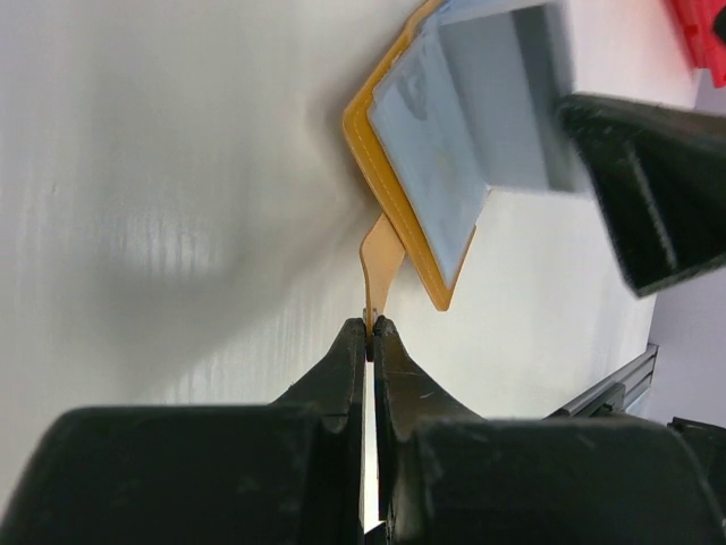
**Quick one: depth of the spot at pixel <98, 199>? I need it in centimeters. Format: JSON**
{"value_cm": 11}

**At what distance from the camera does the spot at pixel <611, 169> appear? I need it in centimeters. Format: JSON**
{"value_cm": 16}

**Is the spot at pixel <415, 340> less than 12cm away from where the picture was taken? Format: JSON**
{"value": false}

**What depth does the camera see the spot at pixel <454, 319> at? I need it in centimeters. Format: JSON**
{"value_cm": 25}

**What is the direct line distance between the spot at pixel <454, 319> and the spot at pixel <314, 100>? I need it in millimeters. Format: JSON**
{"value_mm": 143}

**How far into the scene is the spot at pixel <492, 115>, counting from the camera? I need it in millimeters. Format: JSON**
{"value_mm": 190}

